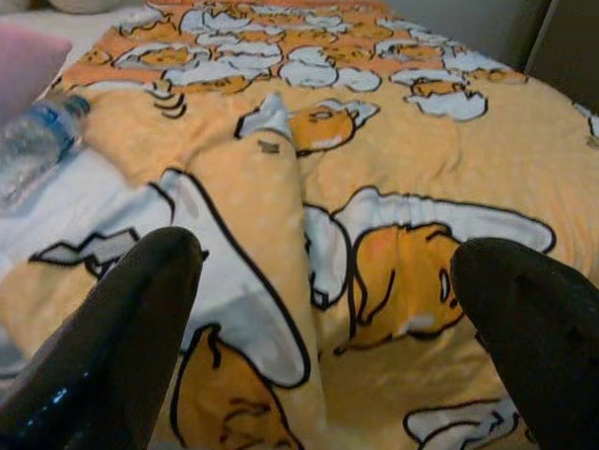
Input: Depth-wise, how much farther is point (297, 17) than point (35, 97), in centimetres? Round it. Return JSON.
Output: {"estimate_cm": 63}
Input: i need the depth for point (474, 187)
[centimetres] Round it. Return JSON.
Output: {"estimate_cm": 46}
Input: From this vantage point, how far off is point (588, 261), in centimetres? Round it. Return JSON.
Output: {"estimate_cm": 42}
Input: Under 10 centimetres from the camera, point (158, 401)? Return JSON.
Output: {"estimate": true}
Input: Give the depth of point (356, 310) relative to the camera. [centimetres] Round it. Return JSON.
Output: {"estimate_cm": 36}
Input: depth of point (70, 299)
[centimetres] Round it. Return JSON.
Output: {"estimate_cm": 33}
